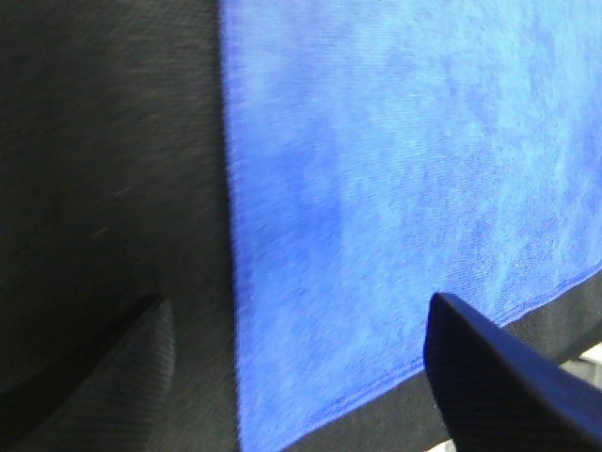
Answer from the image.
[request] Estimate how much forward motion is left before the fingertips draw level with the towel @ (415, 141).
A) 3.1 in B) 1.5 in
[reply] A
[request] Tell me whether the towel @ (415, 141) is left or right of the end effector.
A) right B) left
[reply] A
